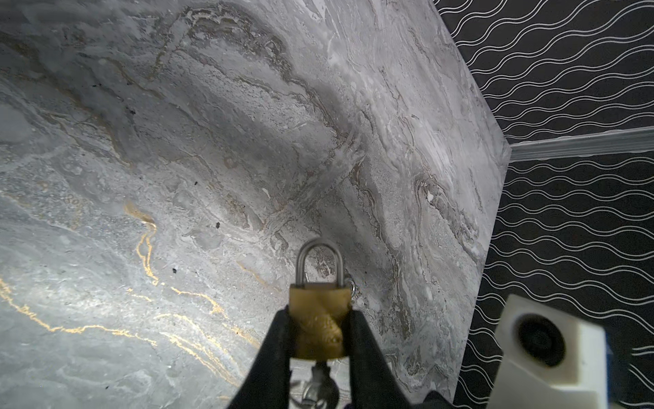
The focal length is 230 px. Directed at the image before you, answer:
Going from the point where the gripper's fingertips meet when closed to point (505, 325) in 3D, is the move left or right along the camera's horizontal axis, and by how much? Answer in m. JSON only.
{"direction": "right", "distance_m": 0.107}

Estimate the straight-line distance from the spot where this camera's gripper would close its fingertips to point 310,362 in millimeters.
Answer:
29

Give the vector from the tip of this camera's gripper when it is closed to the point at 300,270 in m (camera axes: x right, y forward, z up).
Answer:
(-0.008, 0.006, 0.019)

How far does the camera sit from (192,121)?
227 mm

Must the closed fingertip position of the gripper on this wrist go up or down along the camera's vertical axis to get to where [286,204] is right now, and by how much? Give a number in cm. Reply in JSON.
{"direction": "up", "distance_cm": 3.6}

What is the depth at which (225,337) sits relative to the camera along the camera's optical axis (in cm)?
24.7

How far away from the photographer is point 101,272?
193 millimetres

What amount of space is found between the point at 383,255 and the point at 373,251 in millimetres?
25

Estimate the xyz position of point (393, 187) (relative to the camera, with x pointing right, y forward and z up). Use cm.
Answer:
(12.3, 39.0, 0.6)

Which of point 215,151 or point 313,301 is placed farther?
point 215,151

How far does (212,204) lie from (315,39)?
0.770 ft

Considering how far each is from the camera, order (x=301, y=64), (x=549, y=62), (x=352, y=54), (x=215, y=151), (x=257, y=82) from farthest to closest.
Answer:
(x=549, y=62), (x=352, y=54), (x=301, y=64), (x=257, y=82), (x=215, y=151)

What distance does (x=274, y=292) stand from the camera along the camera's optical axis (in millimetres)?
276

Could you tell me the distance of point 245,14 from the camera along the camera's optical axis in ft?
0.831

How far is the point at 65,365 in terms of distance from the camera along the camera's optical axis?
0.182 m

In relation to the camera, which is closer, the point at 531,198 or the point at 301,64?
the point at 301,64

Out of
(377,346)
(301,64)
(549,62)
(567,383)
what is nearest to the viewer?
(377,346)

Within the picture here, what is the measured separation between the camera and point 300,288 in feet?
0.293

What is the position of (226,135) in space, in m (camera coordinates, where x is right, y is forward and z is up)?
(-0.101, 0.244, 0.056)

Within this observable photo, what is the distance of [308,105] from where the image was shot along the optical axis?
11.75 inches

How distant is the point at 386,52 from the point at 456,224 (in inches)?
14.31

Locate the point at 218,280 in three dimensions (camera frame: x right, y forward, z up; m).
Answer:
(-0.109, 0.242, -0.088)

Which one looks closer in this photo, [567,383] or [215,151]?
[567,383]

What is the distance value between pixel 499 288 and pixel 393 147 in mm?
483

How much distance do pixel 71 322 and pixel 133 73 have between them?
0.655 ft

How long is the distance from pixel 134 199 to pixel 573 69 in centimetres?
78.2

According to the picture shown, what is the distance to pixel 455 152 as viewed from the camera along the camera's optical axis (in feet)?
1.627
